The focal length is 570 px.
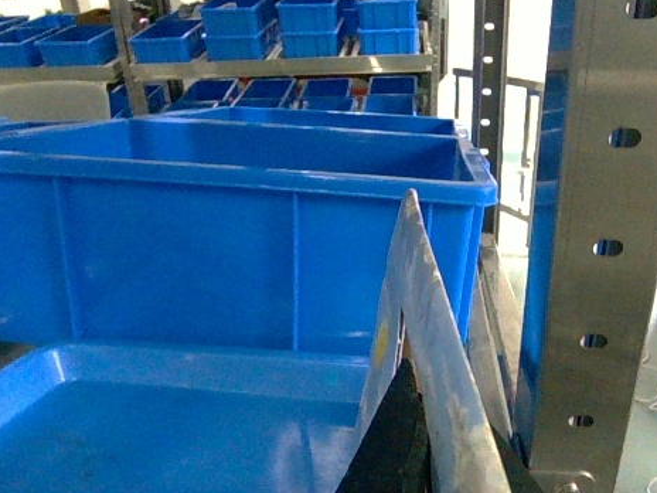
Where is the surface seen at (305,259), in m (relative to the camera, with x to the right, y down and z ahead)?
(-0.016, 0.011, 0.436)

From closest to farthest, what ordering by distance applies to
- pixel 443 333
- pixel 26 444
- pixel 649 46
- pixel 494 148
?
pixel 443 333 < pixel 649 46 < pixel 26 444 < pixel 494 148

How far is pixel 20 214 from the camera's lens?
1.525ft

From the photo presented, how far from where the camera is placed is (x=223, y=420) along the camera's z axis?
1.385 feet

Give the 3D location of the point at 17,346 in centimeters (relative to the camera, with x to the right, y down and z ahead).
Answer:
(-26.7, 8.7, 51.1)

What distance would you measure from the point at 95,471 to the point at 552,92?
0.350 metres

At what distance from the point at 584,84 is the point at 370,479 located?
200mm

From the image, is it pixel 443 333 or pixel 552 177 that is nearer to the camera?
pixel 443 333

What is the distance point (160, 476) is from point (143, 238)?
18.0cm

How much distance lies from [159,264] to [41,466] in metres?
0.160

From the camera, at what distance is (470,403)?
0.252 feet

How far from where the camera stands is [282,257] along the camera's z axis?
0.439 m

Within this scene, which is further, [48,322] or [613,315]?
[48,322]

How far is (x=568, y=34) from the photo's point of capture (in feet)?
0.709

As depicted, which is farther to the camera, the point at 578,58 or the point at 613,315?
the point at 613,315

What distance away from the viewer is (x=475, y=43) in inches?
33.22

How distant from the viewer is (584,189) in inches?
9.16

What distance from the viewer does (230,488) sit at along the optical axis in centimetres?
35.7

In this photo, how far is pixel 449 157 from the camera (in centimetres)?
75.1

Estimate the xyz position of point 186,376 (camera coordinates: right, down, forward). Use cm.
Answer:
(-11.2, 10.4, 46.5)

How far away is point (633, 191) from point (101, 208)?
376 millimetres

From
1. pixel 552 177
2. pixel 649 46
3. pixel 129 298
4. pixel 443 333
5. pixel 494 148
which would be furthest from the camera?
pixel 494 148

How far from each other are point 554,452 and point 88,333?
0.377 metres
